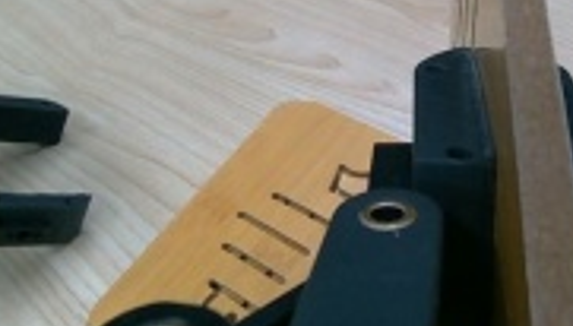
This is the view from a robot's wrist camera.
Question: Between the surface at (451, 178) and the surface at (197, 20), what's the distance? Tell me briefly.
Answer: Around 36.0 centimeters, point to point.

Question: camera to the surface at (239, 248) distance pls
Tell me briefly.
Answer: Somewhere near 30.2 centimeters.

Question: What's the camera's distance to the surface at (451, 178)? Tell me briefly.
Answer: Close to 8.1 centimeters.

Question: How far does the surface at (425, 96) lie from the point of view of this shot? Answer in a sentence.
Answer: It's about 9.8 centimeters away.

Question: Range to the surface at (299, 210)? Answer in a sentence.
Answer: It's 30.4 centimeters away.

